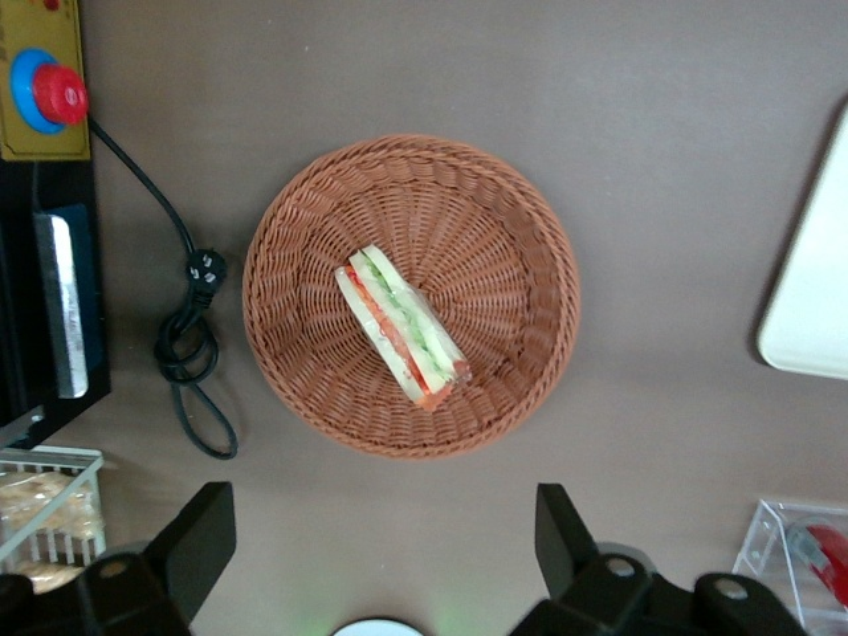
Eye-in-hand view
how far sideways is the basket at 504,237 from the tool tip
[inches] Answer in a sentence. Relative to the jaws, the side-to-side position of the basket at 504,237 is 3 in right.
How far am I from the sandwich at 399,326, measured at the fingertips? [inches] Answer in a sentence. Distance from the claw tips to the sandwich at 399,326 is estimated at 10 in.
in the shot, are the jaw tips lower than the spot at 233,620 No.
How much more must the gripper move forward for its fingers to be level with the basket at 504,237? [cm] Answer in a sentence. Looking down the gripper's axis, the fingertips are behind the basket at 504,237 by 32 cm.
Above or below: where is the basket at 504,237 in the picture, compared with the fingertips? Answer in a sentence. The basket at 504,237 appears above the fingertips in the picture.
